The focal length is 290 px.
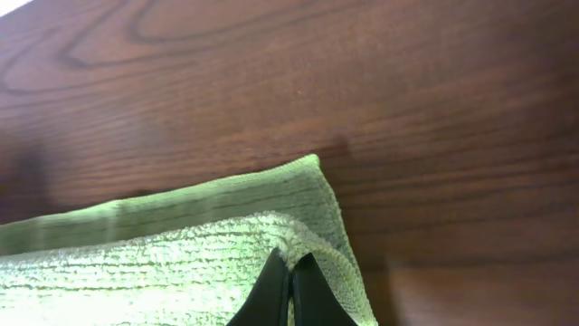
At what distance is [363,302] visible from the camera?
13.0 cm

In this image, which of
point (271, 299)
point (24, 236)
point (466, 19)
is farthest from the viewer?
point (24, 236)

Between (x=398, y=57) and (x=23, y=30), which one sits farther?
(x=23, y=30)

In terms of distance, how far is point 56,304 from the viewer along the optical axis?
0.18 meters

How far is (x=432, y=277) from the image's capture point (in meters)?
0.13

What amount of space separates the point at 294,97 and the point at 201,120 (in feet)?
0.22

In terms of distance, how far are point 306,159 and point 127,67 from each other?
18.2 cm

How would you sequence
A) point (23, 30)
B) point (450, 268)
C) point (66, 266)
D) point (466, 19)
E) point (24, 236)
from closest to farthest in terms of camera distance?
point (450, 268) < point (466, 19) < point (66, 266) < point (24, 236) < point (23, 30)

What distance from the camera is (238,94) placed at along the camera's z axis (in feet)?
0.62

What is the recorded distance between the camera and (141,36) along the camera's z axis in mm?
243

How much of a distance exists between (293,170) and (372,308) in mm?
76

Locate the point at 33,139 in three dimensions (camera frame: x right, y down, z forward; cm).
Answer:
(-23.4, -2.1, 26.8)

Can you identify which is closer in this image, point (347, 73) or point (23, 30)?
point (347, 73)

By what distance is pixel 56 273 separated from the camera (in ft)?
0.60

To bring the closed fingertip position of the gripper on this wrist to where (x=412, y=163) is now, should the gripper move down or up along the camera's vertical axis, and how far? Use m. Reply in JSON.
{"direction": "up", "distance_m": 0.034}

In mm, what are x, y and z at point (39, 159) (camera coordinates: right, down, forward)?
(-219, -2, 257)

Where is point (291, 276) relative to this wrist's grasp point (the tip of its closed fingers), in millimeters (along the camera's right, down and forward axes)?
(2, -4, -17)

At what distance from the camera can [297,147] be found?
6.47 inches

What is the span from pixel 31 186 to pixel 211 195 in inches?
7.55

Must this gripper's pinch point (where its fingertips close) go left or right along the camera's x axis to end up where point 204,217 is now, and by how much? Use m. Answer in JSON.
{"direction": "left", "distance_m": 0.049}

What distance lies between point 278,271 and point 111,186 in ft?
0.62

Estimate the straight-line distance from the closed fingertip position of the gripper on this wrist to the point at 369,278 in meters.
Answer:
0.06

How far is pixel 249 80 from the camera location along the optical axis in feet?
0.62

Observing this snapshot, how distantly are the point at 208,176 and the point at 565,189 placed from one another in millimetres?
173

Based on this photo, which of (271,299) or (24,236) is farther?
(24,236)

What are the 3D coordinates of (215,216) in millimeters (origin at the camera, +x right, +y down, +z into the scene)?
(-41, 32, 170)

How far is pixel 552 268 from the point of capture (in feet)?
0.37
